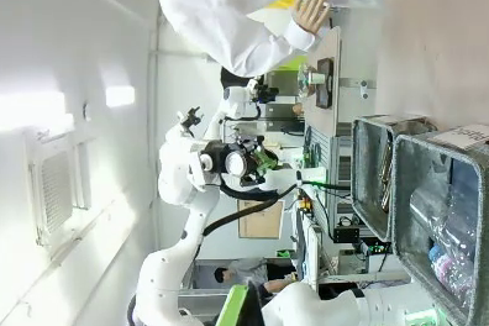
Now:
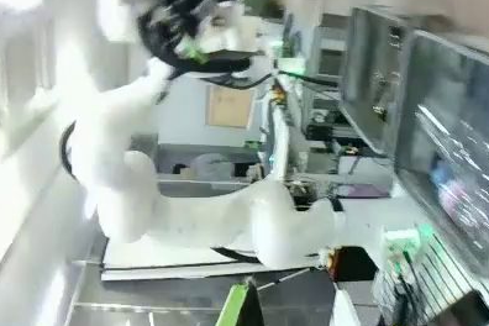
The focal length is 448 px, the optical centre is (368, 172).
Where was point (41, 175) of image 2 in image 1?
[82, 290]
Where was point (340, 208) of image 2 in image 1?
[361, 294]
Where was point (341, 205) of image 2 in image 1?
[362, 292]
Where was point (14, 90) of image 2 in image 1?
[52, 210]
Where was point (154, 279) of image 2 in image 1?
out of view
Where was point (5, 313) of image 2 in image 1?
out of view
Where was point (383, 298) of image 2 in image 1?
out of view
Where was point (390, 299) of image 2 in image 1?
out of view
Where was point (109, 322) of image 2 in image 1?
out of view
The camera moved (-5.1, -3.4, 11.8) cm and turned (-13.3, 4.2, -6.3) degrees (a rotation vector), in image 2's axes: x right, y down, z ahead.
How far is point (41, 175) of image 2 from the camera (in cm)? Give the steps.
Match in image 1: (82, 290)
Lens distortion: too large to triangulate
Estimated depth ≈ 255.8 cm
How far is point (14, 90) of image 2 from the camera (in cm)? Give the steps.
Match in image 1: (52, 210)
Lens distortion: too large to triangulate
Estimated depth ≈ 208.9 cm
